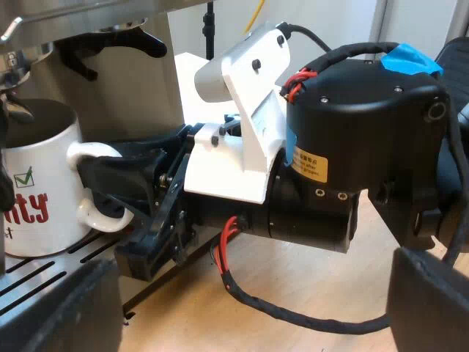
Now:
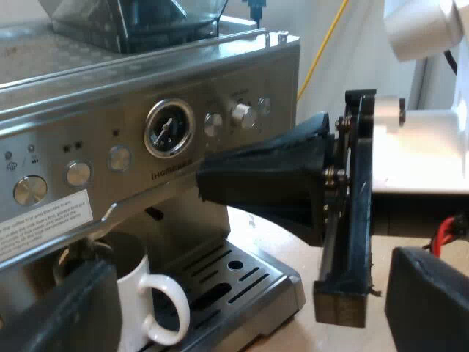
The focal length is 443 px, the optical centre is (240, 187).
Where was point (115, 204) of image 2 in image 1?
[20, 18]
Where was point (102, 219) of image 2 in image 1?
[3, 38]
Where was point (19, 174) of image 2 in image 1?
out of view
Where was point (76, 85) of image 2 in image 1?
out of view
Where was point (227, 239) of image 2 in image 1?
hidden
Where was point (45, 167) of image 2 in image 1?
out of view
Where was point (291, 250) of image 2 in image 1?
hidden
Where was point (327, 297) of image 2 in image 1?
moved
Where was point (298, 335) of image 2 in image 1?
hidden
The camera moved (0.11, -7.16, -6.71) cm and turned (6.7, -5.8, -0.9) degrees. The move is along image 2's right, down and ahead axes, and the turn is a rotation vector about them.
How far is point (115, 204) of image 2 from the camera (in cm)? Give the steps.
Same point in image 1: (20, 18)
Lens distortion: small
Without the rotation = (20, 18) rotated by (-6.7, 5.8, 0.9) degrees = (82, 78)
Disparity in y = 78 − 204 = -126 px
Pixels from centre = 78 − 187 = -109 px
Depth = (focal length × move down − pixels from centre × move ahead) / disparity = (443 × (-7.16) − (-109) × (-6.71)) / (-126) = (-3171.88 − 731.39) / (-126) = -3903.27 / (-126) = 31.0 cm
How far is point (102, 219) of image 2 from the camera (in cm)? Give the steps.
Same point in image 1: (3, 38)
Lens distortion: small
Without the rotation = (3, 38) rotated by (-6.7, 5.8, 0.9) degrees = (66, 96)
Disparity in y = 96 − 219 = -123 px
Pixels from centre = 96 − 187 = -91 px
Depth = (focal length × move down − pixels from centre × move ahead) / disparity = (443 × (-7.16) − (-91) × (-6.71)) / (-123) = (-3171.88 − 610.61) / (-123) = -3782.49 / (-123) = 30.8 cm
